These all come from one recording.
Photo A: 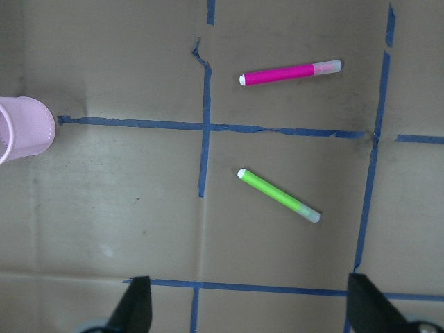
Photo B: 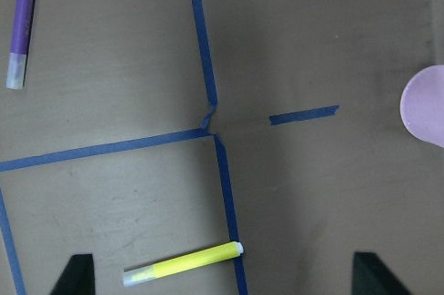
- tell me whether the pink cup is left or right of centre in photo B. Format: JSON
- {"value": "right"}
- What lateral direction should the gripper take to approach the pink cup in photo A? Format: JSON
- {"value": "left"}
